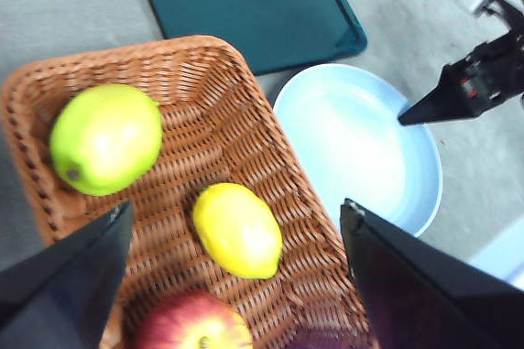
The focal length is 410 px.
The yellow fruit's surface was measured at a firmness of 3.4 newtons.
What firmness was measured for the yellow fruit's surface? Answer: 3.4 newtons
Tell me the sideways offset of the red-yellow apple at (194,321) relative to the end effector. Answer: Left by 1.1 inches.
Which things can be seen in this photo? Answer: A wicker basket holding green, yellow and red fruit, a pale blue plate, a dark green flat object, and dark gripper parts.
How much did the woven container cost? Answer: The photo can't tell us.
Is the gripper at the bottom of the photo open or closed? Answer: It is open.
